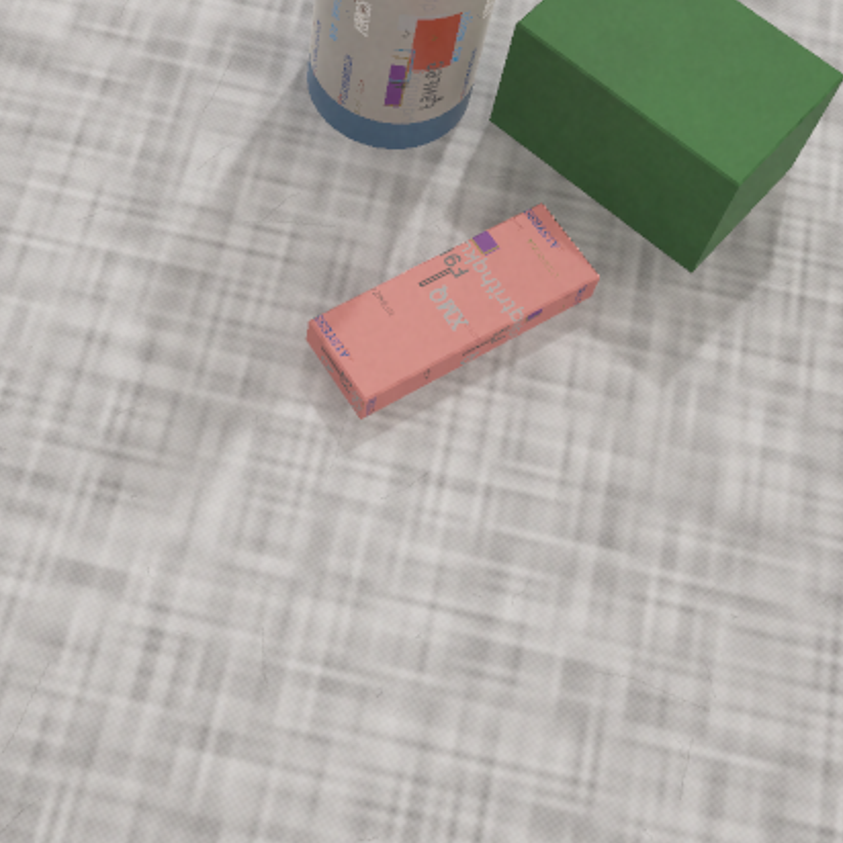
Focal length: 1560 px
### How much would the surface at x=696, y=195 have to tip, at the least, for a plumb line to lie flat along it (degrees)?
0

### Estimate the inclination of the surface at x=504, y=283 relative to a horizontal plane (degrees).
0

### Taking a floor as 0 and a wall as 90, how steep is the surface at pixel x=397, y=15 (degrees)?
90

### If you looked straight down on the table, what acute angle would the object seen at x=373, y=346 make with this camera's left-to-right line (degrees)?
33

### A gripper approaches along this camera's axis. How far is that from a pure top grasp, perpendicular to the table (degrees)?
27

